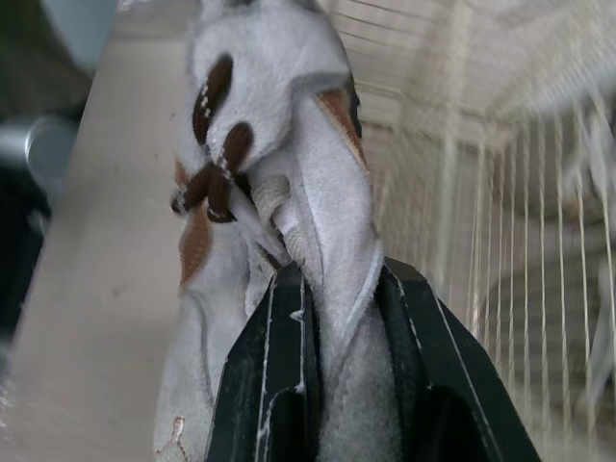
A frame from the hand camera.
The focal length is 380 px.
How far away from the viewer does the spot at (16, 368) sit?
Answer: 0.230 meters
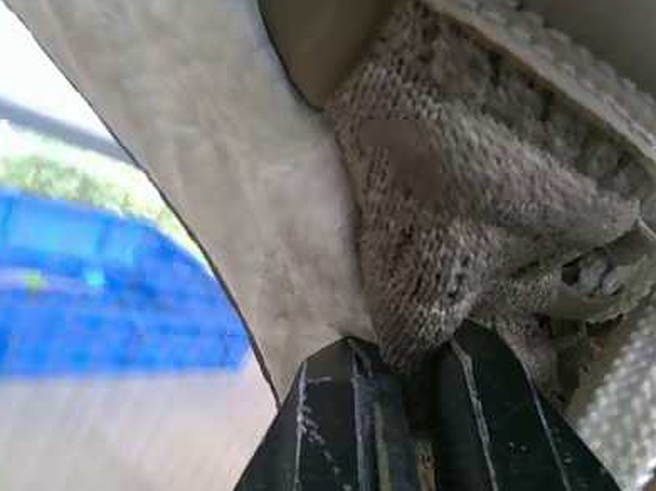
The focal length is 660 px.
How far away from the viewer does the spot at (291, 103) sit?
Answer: 0.086 meters
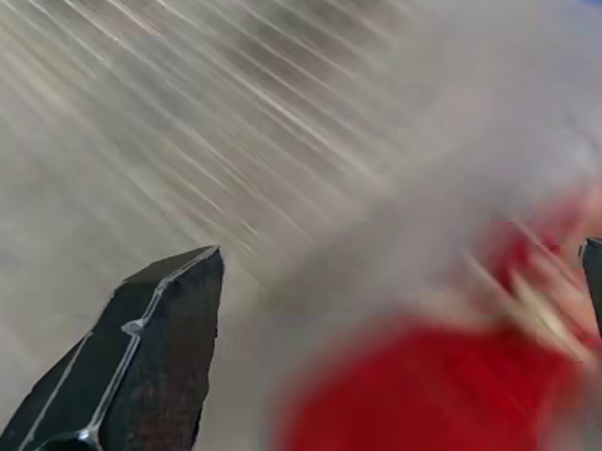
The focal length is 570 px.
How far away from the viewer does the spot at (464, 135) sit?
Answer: 0.276 meters
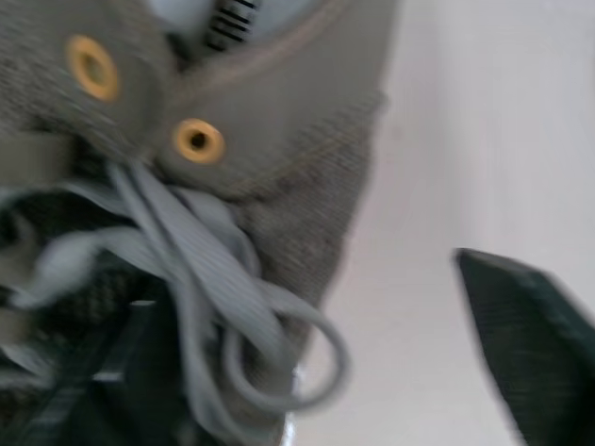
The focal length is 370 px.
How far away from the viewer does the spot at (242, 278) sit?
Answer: 0.069 meters
